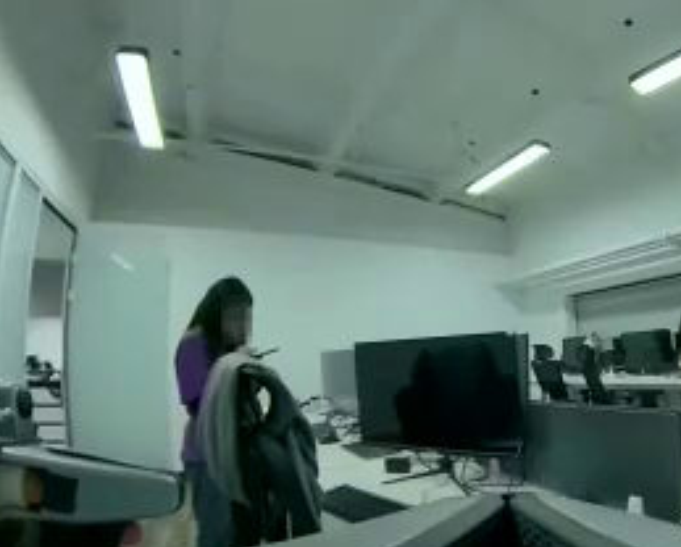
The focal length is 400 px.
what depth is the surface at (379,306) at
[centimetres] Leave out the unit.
470.7
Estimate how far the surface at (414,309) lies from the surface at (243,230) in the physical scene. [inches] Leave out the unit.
84.5
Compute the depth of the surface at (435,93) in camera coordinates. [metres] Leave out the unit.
3.459
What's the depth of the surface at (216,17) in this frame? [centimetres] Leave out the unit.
287.1
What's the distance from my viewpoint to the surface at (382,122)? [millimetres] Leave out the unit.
4023
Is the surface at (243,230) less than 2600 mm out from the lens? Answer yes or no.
no
